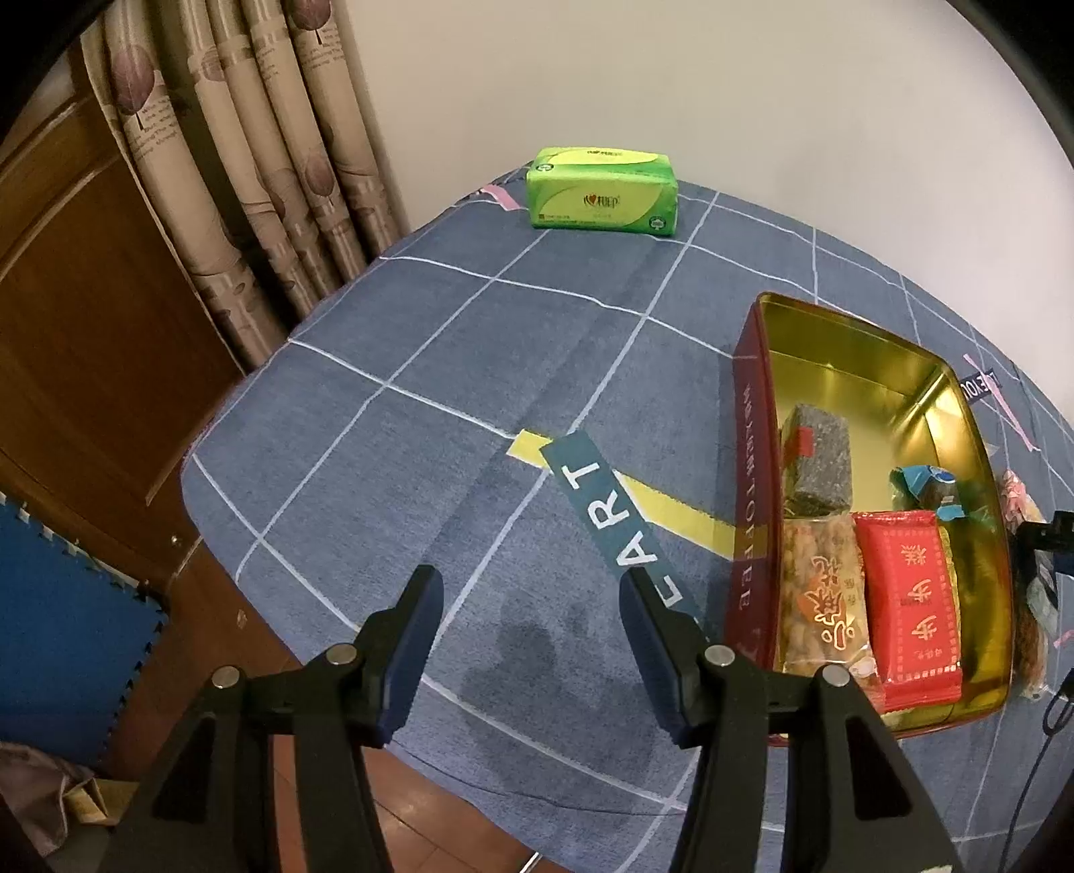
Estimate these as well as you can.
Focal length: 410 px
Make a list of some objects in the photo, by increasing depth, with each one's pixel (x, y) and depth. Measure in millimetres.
clear wrapped brown snack: [823, 615], 123 mm
gray wrapped snack block: [817, 477], 164 mm
green tissue pack: [572, 187], 298 mm

